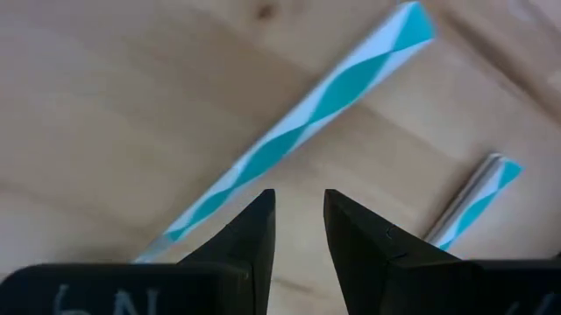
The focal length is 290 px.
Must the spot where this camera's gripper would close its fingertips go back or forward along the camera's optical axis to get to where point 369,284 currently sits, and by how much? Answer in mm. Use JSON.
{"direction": "back", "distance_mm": 40}

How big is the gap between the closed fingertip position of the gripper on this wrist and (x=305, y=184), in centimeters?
1.4

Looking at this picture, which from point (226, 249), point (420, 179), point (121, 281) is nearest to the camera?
point (121, 281)

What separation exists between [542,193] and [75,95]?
0.680ft

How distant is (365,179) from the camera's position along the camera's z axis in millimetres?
125

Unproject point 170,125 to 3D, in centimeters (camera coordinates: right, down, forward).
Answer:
(-4.0, -1.1, 10.5)

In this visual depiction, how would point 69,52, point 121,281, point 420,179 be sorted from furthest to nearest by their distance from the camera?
point 420,179
point 69,52
point 121,281

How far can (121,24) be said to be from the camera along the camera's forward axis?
89 mm

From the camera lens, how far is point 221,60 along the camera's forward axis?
0.097m

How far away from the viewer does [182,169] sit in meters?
0.113

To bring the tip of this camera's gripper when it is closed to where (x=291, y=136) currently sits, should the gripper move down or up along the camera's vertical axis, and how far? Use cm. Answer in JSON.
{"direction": "up", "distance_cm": 2.5}

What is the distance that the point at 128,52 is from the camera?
9.3 cm

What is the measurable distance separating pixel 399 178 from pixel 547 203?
0.084 meters

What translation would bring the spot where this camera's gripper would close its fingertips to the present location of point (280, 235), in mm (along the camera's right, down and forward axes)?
(-9, 19, 24)

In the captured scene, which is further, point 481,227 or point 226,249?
point 481,227

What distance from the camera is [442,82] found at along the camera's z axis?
109mm

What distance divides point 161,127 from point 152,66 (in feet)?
0.072

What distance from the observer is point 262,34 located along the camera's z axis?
95mm

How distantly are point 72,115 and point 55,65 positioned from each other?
1.7cm

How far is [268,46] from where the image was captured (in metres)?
0.097

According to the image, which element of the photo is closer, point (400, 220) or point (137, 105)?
point (137, 105)

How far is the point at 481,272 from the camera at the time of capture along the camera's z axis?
0.037 m

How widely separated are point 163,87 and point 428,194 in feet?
0.400

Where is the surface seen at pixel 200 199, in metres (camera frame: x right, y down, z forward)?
(-0.030, 0.017, 0.110)

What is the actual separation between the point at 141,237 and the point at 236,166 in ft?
0.193

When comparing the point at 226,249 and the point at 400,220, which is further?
the point at 400,220

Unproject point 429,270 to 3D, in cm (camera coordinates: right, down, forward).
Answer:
(2.6, 2.0, 4.9)
